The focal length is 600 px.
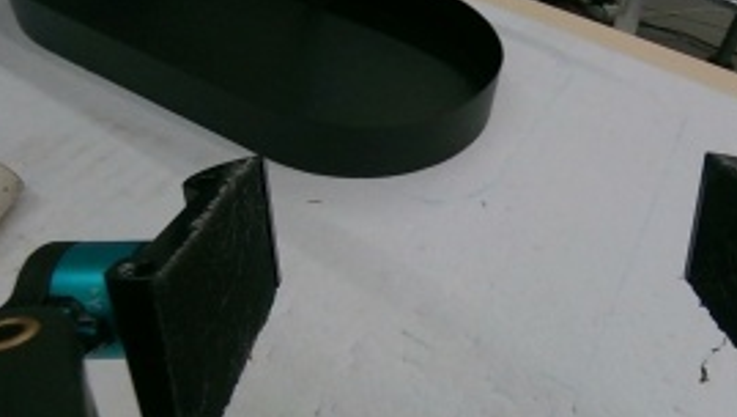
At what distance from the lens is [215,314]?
8.9cm

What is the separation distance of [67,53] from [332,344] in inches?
8.84

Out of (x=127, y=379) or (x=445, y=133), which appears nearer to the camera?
(x=127, y=379)

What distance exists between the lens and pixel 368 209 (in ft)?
0.87

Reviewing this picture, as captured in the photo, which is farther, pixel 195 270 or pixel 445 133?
pixel 445 133

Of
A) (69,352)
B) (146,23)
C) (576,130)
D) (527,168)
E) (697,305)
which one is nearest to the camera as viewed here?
(69,352)

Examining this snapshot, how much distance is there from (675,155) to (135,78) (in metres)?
0.28

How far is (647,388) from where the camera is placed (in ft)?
0.68

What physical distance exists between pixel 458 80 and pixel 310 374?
204 millimetres

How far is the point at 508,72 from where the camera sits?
35.8 cm

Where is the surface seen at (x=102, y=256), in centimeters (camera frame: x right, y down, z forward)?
(-3.7, 0.7, 8.7)

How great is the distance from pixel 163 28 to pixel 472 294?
25.0cm

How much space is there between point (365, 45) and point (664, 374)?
25.0cm

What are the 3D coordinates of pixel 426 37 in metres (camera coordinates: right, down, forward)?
(0.037, -0.106, 0.369)

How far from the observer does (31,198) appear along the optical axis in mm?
259

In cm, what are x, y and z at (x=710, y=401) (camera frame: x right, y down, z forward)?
(12.5, 7.1, 20.3)

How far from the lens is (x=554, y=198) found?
0.915 feet

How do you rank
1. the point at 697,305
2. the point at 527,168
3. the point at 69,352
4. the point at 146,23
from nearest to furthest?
1. the point at 69,352
2. the point at 697,305
3. the point at 527,168
4. the point at 146,23

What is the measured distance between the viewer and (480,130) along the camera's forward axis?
30.6cm

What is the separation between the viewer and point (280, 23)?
0.38 meters

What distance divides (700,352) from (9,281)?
260mm

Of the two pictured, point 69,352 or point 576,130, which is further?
point 576,130

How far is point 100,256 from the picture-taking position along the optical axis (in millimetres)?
87
